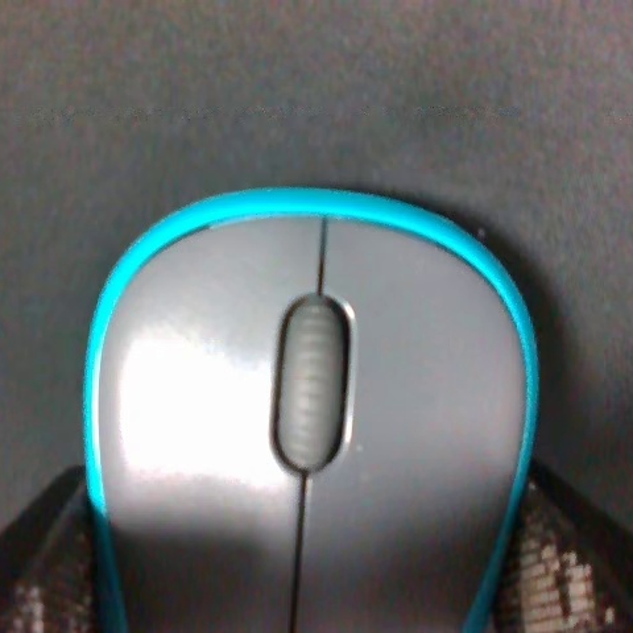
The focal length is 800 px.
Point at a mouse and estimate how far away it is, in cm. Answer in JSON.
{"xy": [311, 369], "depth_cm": 9.4}
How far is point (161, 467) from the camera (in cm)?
9.5
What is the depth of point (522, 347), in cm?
9.6
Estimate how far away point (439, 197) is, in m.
0.108
